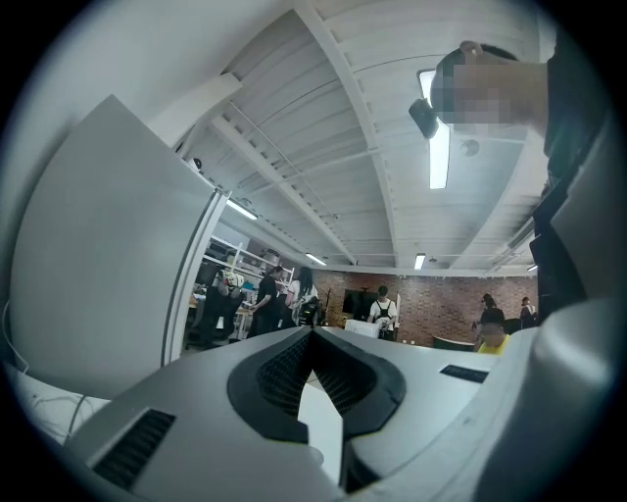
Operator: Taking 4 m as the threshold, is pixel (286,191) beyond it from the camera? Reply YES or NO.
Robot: NO
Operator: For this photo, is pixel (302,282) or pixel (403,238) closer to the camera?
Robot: Pixel (302,282)
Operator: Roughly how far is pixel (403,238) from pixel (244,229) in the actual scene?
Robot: Approximately 3.99 m
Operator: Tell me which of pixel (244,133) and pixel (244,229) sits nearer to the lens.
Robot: Pixel (244,133)
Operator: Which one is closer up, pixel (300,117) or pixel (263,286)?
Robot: Pixel (300,117)
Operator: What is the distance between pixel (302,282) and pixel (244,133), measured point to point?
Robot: Approximately 2.16 m
